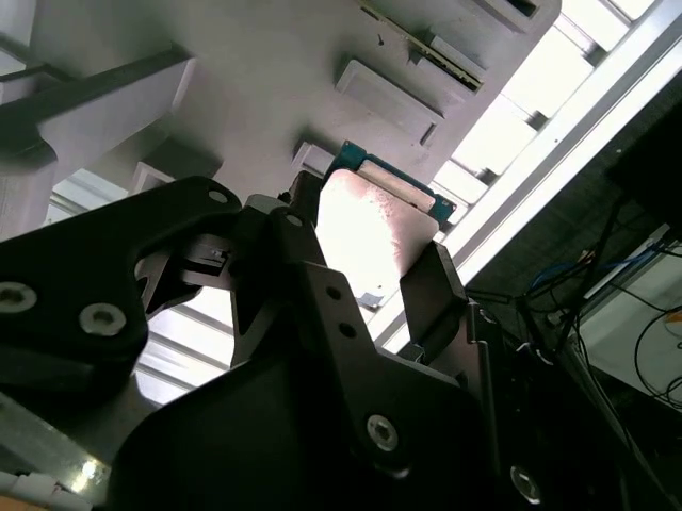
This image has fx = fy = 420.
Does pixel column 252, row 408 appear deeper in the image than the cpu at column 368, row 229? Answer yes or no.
no
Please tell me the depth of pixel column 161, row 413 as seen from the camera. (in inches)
2.4
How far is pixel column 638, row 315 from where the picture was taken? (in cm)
118.3
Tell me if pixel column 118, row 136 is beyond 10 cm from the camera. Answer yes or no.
yes
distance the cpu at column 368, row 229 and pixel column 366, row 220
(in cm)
0.4
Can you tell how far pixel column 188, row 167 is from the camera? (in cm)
22.4
